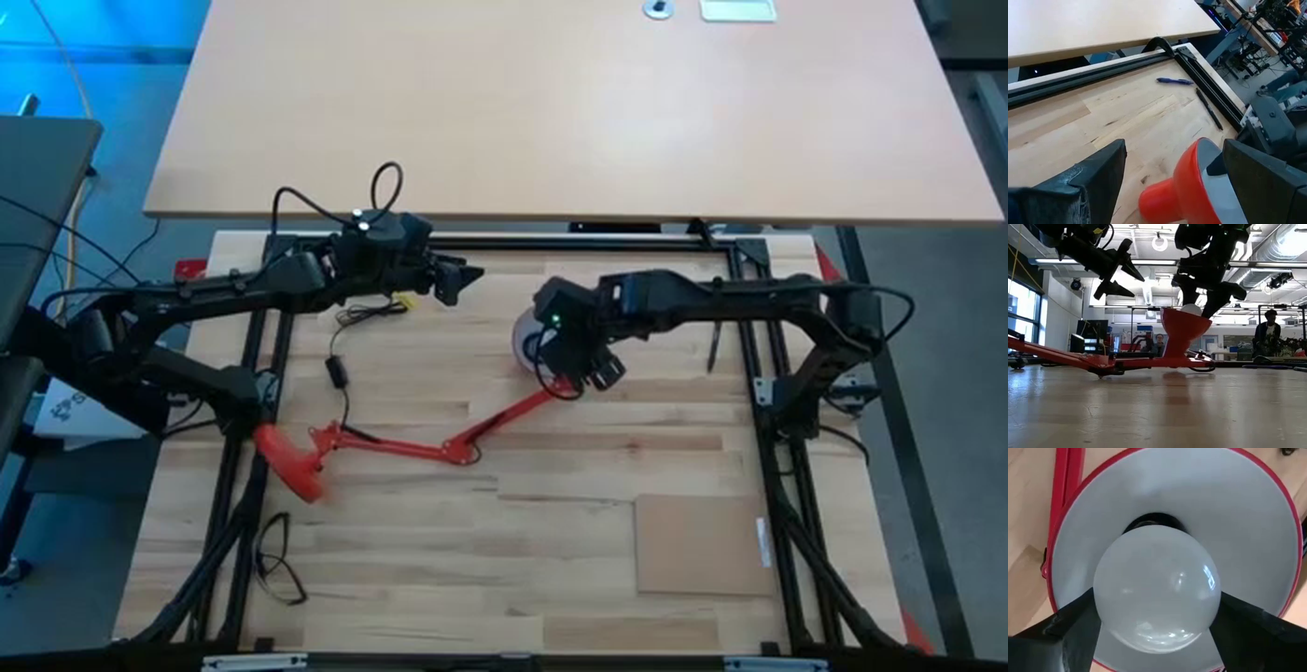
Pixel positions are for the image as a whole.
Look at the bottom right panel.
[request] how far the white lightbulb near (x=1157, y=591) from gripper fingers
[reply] 3.1 cm from the fingertips.
